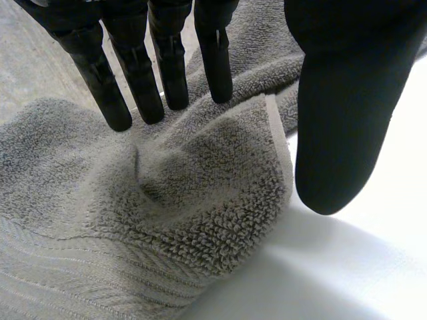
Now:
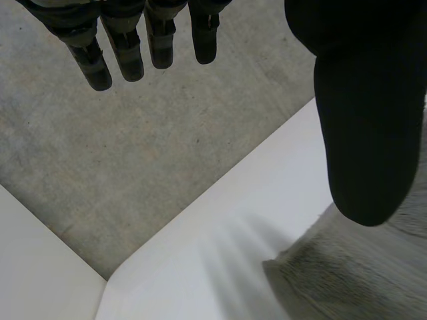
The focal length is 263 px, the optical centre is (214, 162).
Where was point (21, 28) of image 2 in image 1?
out of view
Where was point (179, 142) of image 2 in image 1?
out of view
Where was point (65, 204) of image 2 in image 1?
out of view
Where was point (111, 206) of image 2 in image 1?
out of view
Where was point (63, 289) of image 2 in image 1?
out of view
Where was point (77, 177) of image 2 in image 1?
out of view
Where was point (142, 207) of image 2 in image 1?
out of view
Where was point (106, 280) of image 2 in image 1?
out of view
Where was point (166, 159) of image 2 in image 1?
out of view
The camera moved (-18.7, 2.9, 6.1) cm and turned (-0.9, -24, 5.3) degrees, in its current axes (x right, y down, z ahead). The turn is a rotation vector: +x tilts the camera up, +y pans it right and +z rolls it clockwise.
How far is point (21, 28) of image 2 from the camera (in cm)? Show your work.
Match in image 1: out of view, so can't triangulate
Depth ≈ 49.3 cm
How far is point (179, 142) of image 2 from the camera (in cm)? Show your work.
Match in image 1: out of view, so can't triangulate
Depth ≈ 58.3 cm
